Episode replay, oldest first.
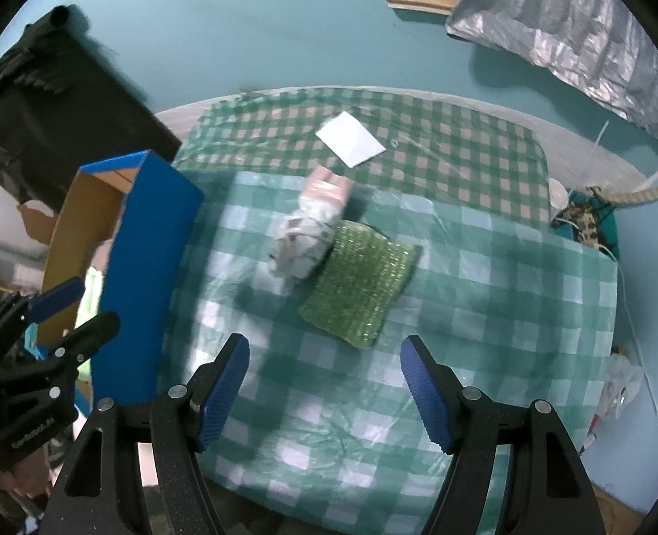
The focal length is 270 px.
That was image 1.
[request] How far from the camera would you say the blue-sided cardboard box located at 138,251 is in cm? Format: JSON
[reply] {"estimate_cm": 23.3}
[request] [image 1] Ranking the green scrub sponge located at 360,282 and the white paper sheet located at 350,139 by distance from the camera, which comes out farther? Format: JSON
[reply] {"estimate": "white paper sheet"}
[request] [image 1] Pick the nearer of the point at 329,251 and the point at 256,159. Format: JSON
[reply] {"estimate": "point at 329,251"}
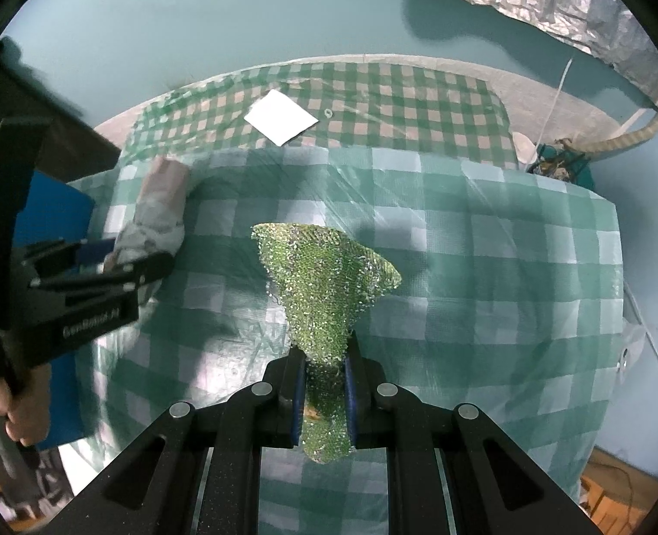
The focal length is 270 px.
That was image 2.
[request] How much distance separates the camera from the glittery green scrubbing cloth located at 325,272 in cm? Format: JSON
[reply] {"estimate_cm": 11.4}
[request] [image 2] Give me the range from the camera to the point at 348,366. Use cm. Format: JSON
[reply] {"estimate_cm": 9.2}
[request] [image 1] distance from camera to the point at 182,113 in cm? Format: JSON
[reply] {"estimate_cm": 87.7}
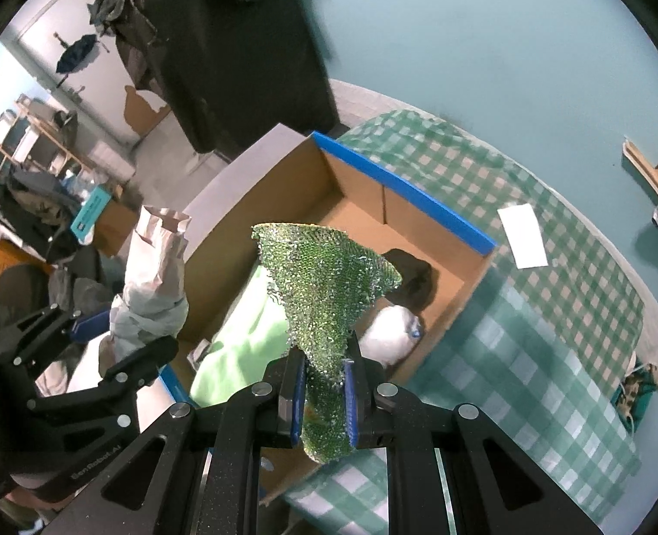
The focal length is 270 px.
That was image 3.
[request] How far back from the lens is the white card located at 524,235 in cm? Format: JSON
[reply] {"estimate_cm": 59.1}
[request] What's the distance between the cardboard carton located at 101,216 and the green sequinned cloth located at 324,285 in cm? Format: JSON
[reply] {"estimate_cm": 189.0}
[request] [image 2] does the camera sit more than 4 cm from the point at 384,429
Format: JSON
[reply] {"estimate": true}
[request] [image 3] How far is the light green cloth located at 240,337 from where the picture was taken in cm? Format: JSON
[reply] {"estimate_cm": 26.8}
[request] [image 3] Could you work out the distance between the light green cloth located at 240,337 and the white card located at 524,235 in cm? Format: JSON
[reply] {"estimate_cm": 73.0}
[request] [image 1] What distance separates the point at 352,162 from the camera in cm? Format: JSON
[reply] {"estimate_cm": 65.7}
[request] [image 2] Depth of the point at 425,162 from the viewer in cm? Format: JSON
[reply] {"estimate_cm": 17.8}
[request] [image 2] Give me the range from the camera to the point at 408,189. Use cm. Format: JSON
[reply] {"estimate_cm": 17.6}
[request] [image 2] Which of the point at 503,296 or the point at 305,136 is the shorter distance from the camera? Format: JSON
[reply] {"estimate": "point at 503,296"}
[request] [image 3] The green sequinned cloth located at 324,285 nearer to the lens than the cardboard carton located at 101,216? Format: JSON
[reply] {"estimate": true}
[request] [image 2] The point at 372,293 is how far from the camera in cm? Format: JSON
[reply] {"estimate_cm": 11.7}
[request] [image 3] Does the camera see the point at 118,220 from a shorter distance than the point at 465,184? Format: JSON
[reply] {"estimate": false}
